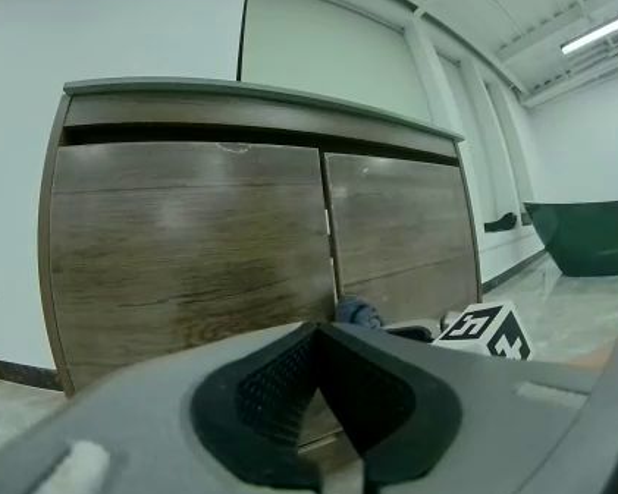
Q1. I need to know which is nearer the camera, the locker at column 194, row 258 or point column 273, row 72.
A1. The locker at column 194, row 258

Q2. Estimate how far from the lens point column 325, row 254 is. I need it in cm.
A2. 30.3 cm

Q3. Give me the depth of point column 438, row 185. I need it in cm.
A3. 40.0 cm

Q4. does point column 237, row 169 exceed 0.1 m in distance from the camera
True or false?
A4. True

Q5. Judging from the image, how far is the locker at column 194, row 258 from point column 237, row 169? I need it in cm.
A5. 12.1 cm

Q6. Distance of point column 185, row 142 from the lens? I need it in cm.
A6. 23.1 cm

